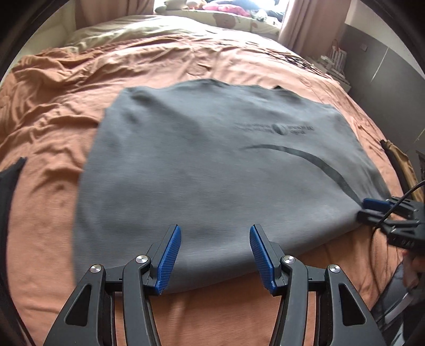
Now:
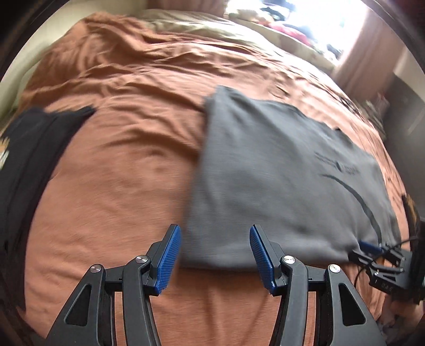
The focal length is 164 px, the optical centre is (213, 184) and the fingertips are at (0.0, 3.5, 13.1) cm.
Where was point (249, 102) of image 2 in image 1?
[150, 95]
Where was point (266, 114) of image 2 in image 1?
[168, 101]
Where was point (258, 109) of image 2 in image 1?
[159, 99]
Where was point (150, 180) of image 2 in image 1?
[56, 216]
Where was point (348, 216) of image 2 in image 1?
[296, 189]
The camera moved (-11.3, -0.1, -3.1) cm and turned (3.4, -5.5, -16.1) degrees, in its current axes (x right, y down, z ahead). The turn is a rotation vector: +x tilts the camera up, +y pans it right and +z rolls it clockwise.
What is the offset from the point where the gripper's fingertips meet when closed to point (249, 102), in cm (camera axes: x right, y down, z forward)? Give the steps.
Match in image 1: (150, 95)
Lens distortion: too large to triangulate
Depth ≈ 28.6 cm
Right of the camera ≈ 7.1 cm
Down from the camera ≈ -16.0 cm
From the fingertips = (right, down, depth) - fingertips = (7.1, -16.0, 28.6) - (0.0, 3.5, 13.1) = (7.1, -19.5, 15.5) cm
Between the fingers? no
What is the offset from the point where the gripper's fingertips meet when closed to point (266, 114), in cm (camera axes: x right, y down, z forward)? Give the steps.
Match in image 1: (168, 101)
Lens distortion: too large to triangulate
Depth ≈ 28.1 cm
Right of the camera ≈ 10.2 cm
Down from the camera ≈ -13.3 cm
From the fingertips = (right, down, depth) - fingertips = (10.2, -13.3, 28.1) - (0.0, 3.5, 13.1) = (10.2, -16.8, 15.0) cm
Between the fingers? no
